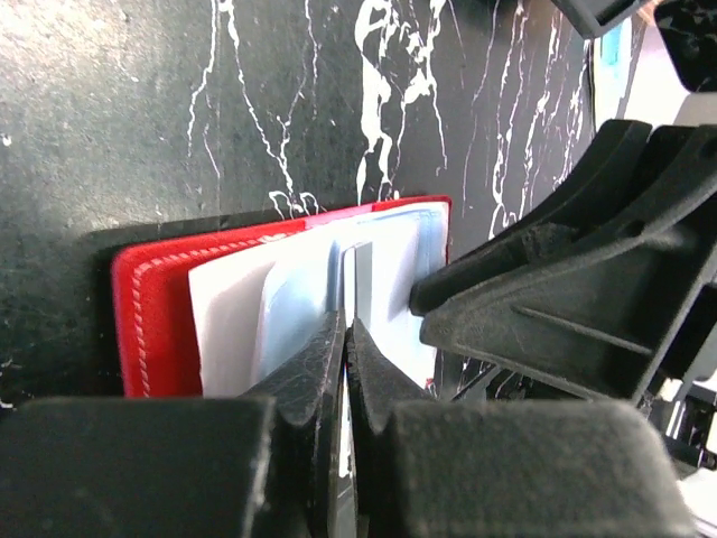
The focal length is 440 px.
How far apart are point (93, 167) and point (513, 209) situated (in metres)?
0.274

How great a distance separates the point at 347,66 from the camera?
14.6 centimetres

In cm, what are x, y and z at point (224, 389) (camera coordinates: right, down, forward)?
(-3.6, 3.4, 12.6)

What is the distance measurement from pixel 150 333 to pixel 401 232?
0.105 m

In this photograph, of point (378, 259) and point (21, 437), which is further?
point (378, 259)

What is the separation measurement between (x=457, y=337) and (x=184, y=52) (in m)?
0.128

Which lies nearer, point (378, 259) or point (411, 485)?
point (411, 485)

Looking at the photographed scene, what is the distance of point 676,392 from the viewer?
15.9 centimetres

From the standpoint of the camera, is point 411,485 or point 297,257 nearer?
point 411,485

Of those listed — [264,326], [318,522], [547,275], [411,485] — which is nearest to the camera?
[411,485]

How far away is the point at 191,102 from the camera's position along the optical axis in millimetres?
107

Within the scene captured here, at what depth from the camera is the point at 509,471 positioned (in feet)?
0.101

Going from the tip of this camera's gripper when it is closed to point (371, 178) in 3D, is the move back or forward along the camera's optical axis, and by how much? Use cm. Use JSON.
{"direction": "forward", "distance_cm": 2.1}

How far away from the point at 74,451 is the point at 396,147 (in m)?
0.165

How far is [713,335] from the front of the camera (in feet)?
0.497

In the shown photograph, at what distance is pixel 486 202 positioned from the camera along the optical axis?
266 millimetres

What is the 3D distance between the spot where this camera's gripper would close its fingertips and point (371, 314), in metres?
0.028

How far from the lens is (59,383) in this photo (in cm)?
9.9

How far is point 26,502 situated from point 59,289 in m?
0.077

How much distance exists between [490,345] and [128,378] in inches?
4.92

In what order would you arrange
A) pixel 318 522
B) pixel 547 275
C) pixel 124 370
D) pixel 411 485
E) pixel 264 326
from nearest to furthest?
1. pixel 411 485
2. pixel 318 522
3. pixel 124 370
4. pixel 264 326
5. pixel 547 275

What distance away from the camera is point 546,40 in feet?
0.916

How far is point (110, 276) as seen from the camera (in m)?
0.102

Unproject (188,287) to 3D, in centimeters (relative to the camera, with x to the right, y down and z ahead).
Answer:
(-4.1, 0.4, 11.2)

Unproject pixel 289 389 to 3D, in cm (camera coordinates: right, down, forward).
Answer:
(-1.2, 2.3, 8.6)

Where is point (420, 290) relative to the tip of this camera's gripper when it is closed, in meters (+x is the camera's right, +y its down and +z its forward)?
(0.032, -0.011, 0.042)

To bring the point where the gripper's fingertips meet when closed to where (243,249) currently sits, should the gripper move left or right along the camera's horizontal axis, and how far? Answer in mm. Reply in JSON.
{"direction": "left", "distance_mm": 28}
